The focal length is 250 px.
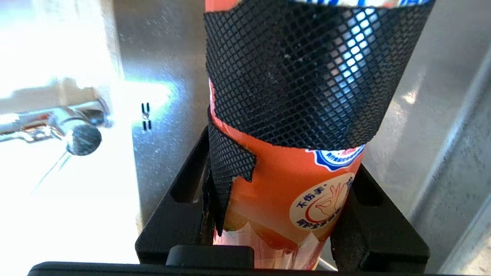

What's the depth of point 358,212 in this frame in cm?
8.4 cm

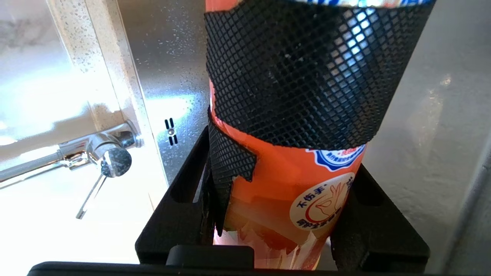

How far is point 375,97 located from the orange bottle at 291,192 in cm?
3.5 cm

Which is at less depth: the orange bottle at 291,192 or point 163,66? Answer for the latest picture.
the orange bottle at 291,192

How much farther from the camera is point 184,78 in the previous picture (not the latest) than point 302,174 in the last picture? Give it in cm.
35.6 cm

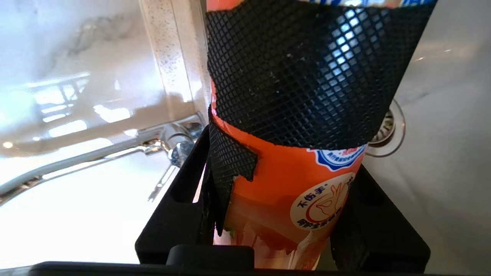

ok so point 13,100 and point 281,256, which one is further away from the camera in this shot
point 13,100

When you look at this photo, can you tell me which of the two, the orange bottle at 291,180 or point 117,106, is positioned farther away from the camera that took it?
point 117,106

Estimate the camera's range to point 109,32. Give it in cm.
36.5 cm

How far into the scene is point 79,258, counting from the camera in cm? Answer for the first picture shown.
53.2 cm

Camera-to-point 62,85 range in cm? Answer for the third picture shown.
36.5 cm

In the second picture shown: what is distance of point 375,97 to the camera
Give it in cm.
6.3 cm

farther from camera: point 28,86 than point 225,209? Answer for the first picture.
yes

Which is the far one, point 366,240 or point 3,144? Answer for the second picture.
point 3,144

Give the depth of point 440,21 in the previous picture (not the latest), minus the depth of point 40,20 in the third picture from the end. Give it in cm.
-7.7 cm

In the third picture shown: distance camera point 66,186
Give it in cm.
41.9 cm

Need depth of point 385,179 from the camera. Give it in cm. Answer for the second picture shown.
37.3 cm

